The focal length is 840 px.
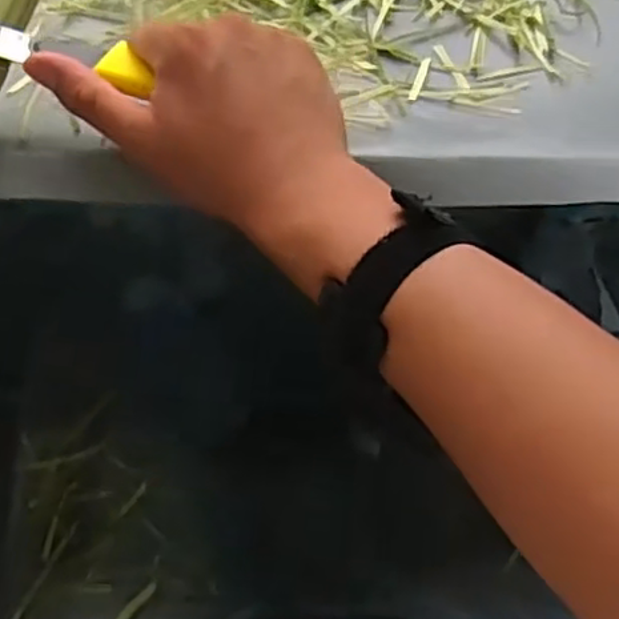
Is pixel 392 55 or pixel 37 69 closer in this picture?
pixel 37 69

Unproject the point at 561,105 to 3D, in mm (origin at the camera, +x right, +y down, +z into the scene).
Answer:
(136, -110, 449)

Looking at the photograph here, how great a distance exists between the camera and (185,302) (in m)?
1.272

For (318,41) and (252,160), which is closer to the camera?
(252,160)

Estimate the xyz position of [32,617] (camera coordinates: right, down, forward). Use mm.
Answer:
(-176, 194, 546)

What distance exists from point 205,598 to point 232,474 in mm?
698

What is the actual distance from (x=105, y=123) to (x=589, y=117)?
0.826 ft

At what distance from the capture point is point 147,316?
50.05 inches

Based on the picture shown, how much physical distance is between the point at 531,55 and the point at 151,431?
93.2 cm

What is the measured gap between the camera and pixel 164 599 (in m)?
0.539

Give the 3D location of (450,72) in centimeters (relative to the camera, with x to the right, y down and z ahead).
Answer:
(7.8, -13.1, 45.6)

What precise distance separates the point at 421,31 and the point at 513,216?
1012 millimetres

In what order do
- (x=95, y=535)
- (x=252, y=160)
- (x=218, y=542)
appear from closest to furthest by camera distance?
(x=252, y=160) < (x=95, y=535) < (x=218, y=542)

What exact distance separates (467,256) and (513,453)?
7.5 centimetres

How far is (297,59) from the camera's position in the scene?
0.380 m

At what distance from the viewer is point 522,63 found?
1.532ft

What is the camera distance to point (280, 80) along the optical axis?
1.215ft

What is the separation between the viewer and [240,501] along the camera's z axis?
124.0cm

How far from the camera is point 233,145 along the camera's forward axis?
0.363 meters

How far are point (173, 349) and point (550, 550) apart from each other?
103.5 cm

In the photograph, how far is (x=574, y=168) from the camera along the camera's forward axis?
415 millimetres

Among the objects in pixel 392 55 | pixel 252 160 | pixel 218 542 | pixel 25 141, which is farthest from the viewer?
pixel 218 542

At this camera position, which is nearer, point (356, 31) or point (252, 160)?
point (252, 160)
